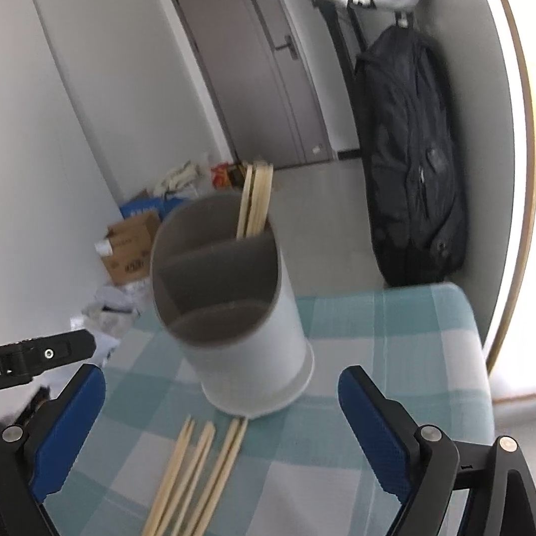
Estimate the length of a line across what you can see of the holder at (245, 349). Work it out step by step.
Real size ≈ 20.1 cm
Edge pixels: (204, 195), (253, 418)
Apparent size = √((253 − 204)² + (418 − 195)²) = 228 px
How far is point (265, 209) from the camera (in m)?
0.233
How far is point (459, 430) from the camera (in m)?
0.170
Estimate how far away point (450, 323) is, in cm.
25.7
